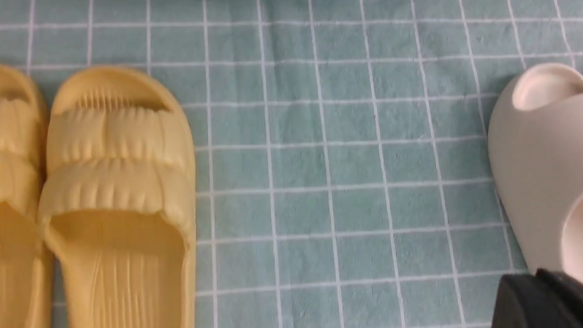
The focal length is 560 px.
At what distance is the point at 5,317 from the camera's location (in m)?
0.392

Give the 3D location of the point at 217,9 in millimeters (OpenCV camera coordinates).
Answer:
(-65, -136, 499)

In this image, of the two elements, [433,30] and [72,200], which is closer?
[72,200]

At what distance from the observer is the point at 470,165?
0.468m

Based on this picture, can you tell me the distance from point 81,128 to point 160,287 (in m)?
0.126

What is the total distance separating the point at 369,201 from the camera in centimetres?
45.2

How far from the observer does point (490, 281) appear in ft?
1.433

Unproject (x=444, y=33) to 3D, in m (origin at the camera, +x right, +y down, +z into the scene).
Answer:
(0.140, -0.119, 0.507)

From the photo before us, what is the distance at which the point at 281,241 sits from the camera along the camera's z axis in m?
0.437

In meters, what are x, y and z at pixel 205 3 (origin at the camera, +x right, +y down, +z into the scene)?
(-0.075, -0.141, 0.501)

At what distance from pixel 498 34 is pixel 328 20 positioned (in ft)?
0.516

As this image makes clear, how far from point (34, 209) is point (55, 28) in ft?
0.571

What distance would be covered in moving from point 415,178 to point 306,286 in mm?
128

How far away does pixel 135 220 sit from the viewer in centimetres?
42.3

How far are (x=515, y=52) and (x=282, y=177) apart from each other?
0.805 feet

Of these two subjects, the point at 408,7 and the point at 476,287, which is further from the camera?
the point at 408,7

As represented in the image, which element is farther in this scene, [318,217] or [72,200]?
[318,217]

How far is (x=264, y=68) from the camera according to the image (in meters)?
0.484

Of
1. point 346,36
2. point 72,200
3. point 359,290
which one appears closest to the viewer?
point 72,200

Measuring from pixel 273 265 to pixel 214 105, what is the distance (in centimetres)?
14.3

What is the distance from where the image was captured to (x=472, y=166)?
46.8 cm

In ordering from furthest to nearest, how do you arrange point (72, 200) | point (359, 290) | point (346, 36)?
point (346, 36), point (359, 290), point (72, 200)

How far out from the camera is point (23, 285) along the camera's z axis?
1.315 feet
